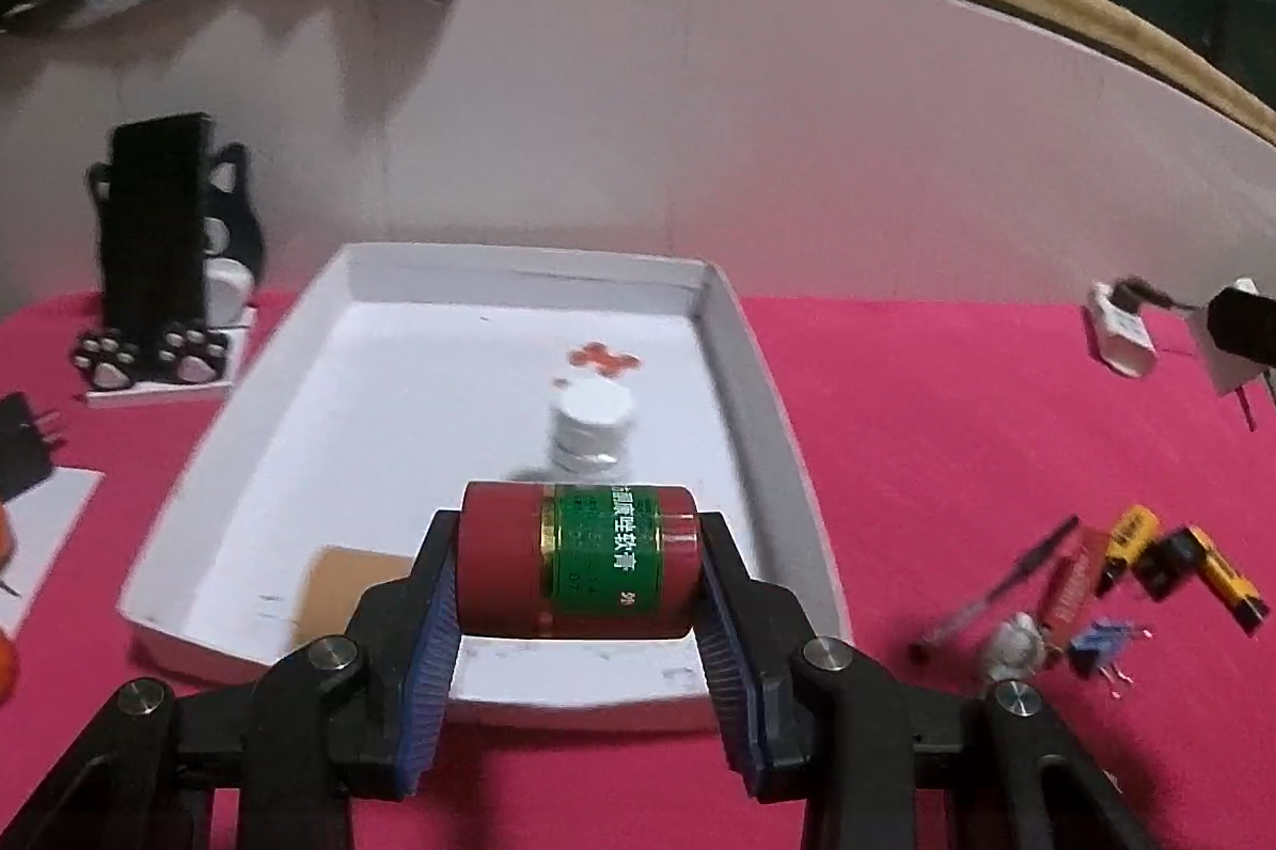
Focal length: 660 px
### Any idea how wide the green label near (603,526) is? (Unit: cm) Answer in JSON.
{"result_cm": 1.7}

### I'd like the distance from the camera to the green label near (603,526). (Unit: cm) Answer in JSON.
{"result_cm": 10.3}

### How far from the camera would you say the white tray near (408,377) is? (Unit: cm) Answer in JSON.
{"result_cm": 37.0}

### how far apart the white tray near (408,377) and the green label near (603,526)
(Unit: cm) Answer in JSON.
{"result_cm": 28.5}

